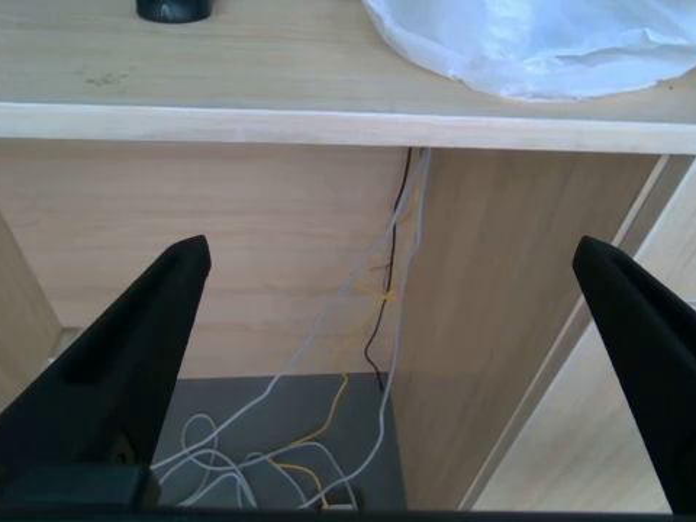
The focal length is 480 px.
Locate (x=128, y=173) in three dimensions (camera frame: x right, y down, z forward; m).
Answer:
(-0.370, -0.149, 0.830)

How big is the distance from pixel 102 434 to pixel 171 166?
2.677ft

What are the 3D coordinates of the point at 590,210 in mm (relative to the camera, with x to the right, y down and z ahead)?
(193, -40, 373)

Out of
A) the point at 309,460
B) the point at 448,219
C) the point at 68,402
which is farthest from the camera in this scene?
the point at 309,460

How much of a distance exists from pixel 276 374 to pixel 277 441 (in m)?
0.173

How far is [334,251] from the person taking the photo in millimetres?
979

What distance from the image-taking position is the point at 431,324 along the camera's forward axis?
0.834 metres

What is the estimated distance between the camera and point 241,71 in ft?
0.886

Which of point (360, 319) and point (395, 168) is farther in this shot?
point (360, 319)

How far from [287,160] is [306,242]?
0.183 m

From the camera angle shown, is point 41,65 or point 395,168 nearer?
point 41,65

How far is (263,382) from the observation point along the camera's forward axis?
4.015 feet

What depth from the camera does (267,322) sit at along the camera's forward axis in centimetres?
111.2

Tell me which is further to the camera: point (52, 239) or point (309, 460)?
point (309, 460)

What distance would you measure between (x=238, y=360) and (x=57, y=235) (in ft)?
1.625

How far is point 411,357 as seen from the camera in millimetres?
986

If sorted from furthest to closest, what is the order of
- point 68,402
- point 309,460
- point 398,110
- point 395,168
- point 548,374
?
point 309,460 > point 395,168 > point 548,374 > point 398,110 > point 68,402

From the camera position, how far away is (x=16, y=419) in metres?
0.076

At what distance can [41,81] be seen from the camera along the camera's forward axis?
0.807ft

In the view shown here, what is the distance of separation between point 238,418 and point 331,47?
1024mm

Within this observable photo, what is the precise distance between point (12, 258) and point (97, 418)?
0.989 m

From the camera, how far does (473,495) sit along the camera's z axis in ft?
2.125

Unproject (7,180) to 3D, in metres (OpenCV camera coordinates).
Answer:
(-0.567, -0.135, 0.821)
